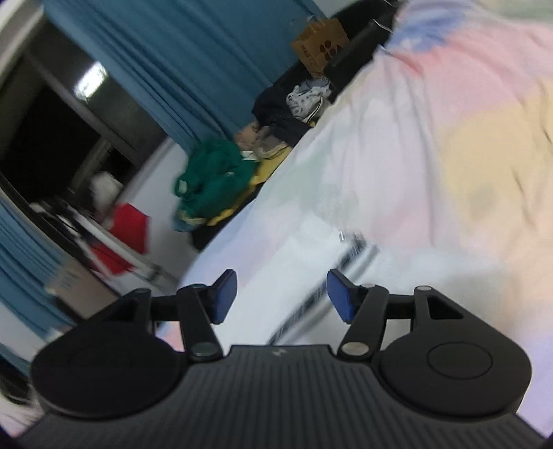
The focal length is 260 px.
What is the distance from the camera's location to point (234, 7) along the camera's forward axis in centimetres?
118.3

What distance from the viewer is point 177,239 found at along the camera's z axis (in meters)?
1.597

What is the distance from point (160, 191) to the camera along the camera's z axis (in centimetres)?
151.1

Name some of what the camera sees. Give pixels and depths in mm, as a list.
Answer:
- pastel sheet (449, 138): 236 mm

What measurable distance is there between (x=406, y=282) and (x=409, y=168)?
13.4cm

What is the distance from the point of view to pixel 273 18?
51.53 inches

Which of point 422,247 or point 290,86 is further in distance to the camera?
point 290,86

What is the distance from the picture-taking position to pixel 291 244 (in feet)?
1.001

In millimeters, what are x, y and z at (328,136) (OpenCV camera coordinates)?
(74, -135, 388)

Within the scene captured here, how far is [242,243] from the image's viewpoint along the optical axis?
1.207 feet

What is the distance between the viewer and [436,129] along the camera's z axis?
25.6 cm

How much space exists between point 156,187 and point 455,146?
1.617 metres

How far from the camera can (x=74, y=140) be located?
4.485 ft

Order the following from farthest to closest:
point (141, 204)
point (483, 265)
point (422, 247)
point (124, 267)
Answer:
point (141, 204), point (124, 267), point (422, 247), point (483, 265)

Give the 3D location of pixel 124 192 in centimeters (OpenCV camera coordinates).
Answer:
(-102.5, -18.3, 143.6)

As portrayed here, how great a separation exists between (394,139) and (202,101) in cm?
134.8

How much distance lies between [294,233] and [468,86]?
1.045 ft

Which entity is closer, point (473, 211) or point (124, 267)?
point (473, 211)
